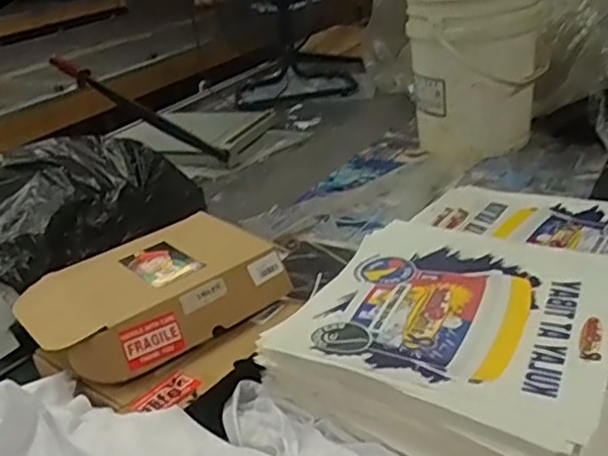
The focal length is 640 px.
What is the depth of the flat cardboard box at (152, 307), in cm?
89.5
